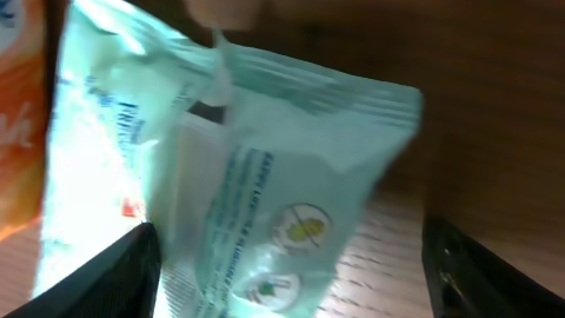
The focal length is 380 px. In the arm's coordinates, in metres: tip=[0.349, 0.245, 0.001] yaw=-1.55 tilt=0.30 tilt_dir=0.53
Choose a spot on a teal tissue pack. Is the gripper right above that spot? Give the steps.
Teal tissue pack: pixel (265, 164)
Where the gripper would land: (285, 255)
Gap right in the image ~ -0.002 m
Gap up in the image ~ 0.028 m
Image right, in the arm's axes = (cos(yaw), sin(yaw)) = (cos(-1.55), sin(-1.55)) = (0.021, -1.000)
Image up, in the arm's axes = (-sin(yaw), cos(yaw)) = (1.000, 0.021)
Move = gap right * image right + gap up * image up = -0.002 * (0.021, -1.000) + 0.028 * (1.000, 0.021) = (0.028, 0.003) m
New position = tip + move = (0.349, 0.245) + (0.028, 0.003) = (0.377, 0.248) m
Length of the move = sqrt(0.028**2 + 0.003**2) = 0.028 m
Lined up (within 0.02 m)? 0.028 >= 0.02, so no
